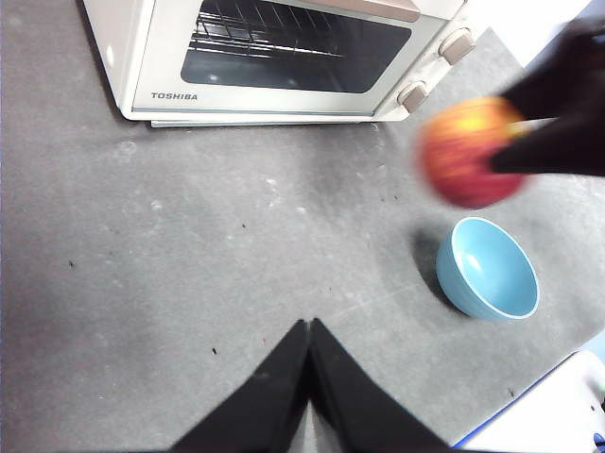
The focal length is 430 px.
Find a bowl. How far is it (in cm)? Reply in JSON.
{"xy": [486, 274], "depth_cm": 52.4}
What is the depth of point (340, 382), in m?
0.083
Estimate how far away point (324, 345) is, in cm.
10.0
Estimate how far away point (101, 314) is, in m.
0.312
